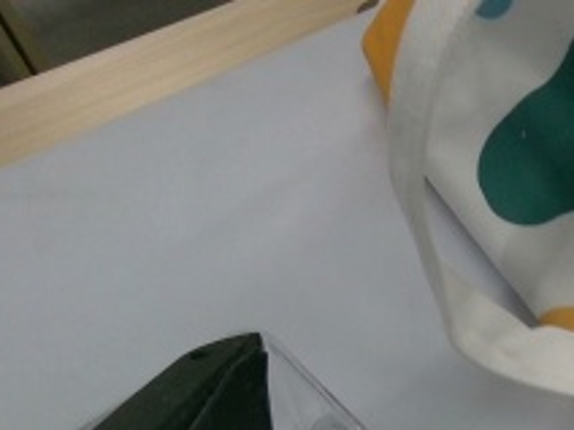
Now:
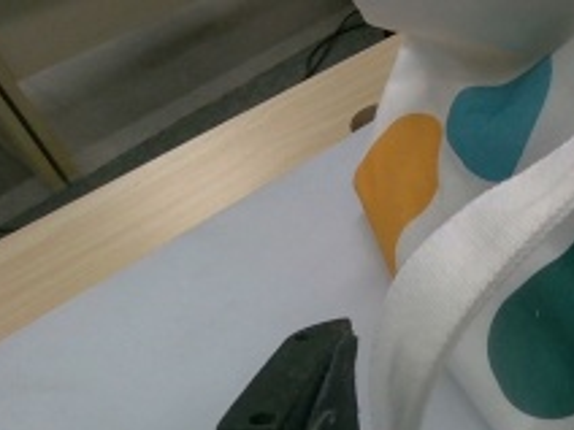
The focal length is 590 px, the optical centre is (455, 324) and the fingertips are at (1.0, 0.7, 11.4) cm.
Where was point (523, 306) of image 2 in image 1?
[511, 129]
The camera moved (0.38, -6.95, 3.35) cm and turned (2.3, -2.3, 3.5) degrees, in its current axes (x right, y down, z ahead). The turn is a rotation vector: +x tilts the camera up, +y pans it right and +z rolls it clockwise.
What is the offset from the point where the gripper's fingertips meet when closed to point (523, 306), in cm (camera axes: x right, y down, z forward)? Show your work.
Same point in image 1: (511, 129)
Lens distortion: small
Corrected for the turn = (511, 129) rotated by (-2.3, 2.3, -3.5) degrees = (523, 150)
Parallax in y = 150 − 306 = -156 px
Pixels from centre = 150 − 324 = -174 px
Depth = (focal length × move down − pixels from centre × move ahead) ÷ parallax = (590 × (-6.95) − (-174) × 3.35) ÷ (-156) = (-4100.5 − (-582.9)) ÷ (-156) = -3517.6 ÷ (-156) = 22.5 cm
Right of the camera = (x − centre x) × depth ÷ focal length = (523 − 455) × 22.5 ÷ 590 = 2.6 cm
Down from the camera = (y − centre y) × depth ÷ focal length = (306 − 324) × 22.5 ÷ 590 = -0.7 cm
From the fingertips = (right, down, depth) − fingertips = (2.6, -0.7, 22.5) − (1.0, 0.7, 11.4) = (1.6, -1.4, 11.1) cm
Between the fingers? no
